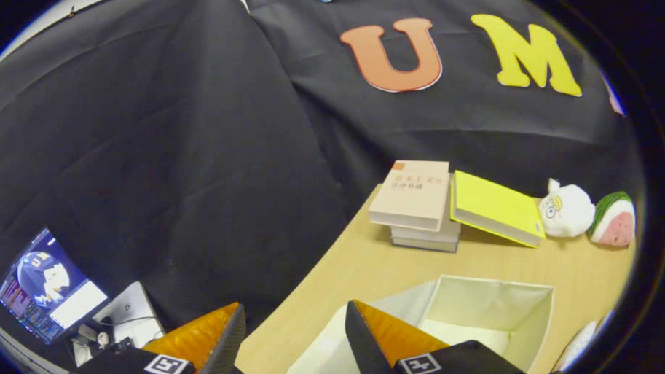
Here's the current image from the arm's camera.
Kindly provide the distance between the wooden worktop @ (363, 270) and the spot at pixel (100, 211). Answer in mm. Approximately 777mm.
Estimate the distance between the camera and the wooden worktop @ (363, 270). Answer in mm. Approximately 499mm.
please estimate depth for the spot at pixel (241, 360)
Answer in mm. Approximately 312mm.
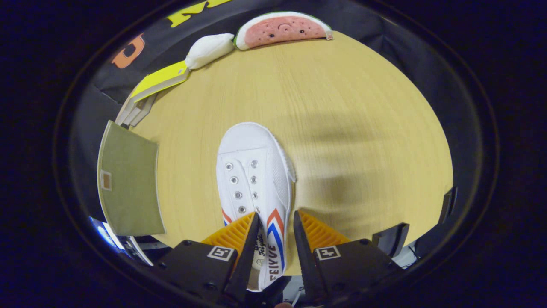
Kindly provide the distance between the spot at pixel (339, 104) and the spot at pixel (194, 125). Answer in mm. Approximately 270mm.
Estimate the distance between the camera and the spot at pixel (194, 125). Answer in mm. Approximately 240mm.
please estimate depth for the spot at pixel (239, 194)
Answer in mm. Approximately 151mm.
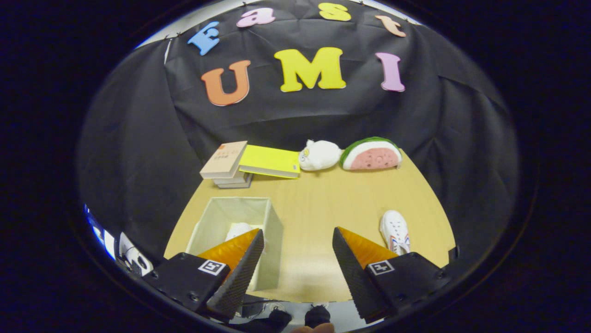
Kindly provide the distance between the spot at pixel (292, 166) and the yellow book @ (270, 161). Answer in mm. Approximately 97mm.
Estimate the distance between the camera and the watermelon-slice plush @ (371, 154). Answer in mm. Approximately 579mm.
please estimate depth for the pale storage box @ (270, 217)
Answer in mm. Approximately 330mm.
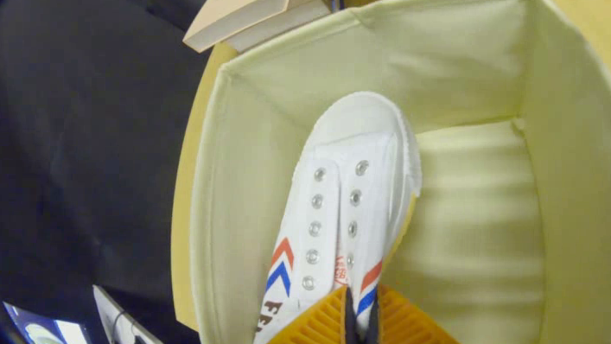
Kindly provide the distance between the open cream fabric storage box @ (580, 201) and the spot at pixel (471, 287). Answer in mm. Approximately 132mm.
Estimate the distance between the camera and the open cream fabric storage box @ (580, 201). Answer in mm. Approximately 92mm.
please estimate depth for the spot at pixel (545, 312)
Answer in mm. Approximately 130mm.
